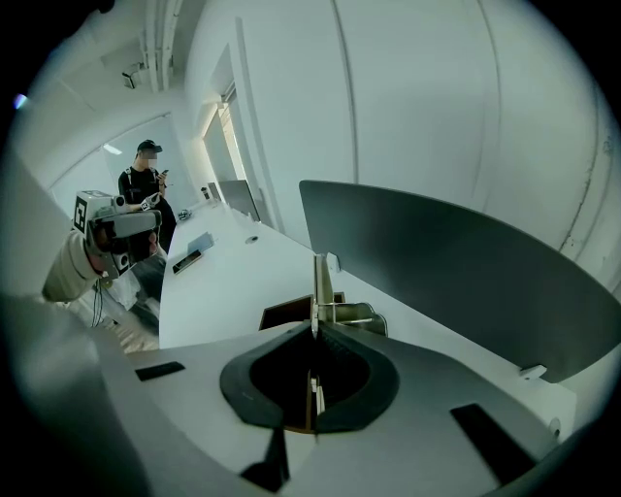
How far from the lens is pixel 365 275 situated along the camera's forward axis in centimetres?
36.5

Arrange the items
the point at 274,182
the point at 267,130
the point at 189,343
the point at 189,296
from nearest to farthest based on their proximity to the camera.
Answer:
1. the point at 189,343
2. the point at 189,296
3. the point at 267,130
4. the point at 274,182

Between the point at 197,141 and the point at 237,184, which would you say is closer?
the point at 237,184

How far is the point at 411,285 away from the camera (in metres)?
0.27

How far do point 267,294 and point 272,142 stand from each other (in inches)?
23.31

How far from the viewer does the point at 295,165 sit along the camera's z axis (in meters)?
0.51

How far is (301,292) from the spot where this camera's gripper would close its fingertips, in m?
0.30

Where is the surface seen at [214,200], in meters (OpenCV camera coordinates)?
(-1.333, -0.673, 1.781)

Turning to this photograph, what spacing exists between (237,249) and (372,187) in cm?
61.3

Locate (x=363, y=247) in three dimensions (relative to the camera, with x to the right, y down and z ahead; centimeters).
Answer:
(12.0, -0.3, 31.9)

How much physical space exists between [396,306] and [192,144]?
10.196 ft

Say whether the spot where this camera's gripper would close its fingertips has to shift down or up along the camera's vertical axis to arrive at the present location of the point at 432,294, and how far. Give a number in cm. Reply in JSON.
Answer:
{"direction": "down", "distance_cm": 4.0}

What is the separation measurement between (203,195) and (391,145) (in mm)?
2824

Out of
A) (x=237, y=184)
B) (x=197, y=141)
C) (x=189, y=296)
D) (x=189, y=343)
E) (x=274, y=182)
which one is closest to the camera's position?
(x=189, y=343)

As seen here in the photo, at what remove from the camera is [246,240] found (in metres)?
0.70

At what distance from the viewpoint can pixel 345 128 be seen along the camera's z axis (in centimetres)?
30.3

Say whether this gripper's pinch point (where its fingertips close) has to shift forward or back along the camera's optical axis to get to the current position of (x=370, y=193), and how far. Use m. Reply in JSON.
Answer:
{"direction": "forward", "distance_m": 0.136}

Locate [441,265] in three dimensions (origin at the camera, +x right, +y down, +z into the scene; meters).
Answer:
(0.225, 0.029, 0.199)

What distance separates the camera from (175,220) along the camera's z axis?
4.409ft

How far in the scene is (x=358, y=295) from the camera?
36.0 cm

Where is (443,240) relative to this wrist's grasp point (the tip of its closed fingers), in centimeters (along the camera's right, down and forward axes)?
(21.5, -6.6, 7.4)

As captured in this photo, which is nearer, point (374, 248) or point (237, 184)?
point (374, 248)

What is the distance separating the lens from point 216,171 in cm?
187.1

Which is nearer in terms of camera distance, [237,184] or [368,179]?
[368,179]

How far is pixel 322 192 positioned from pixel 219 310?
17.43 inches

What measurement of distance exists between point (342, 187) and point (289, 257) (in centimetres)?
32.8

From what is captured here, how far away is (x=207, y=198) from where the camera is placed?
2.09 metres
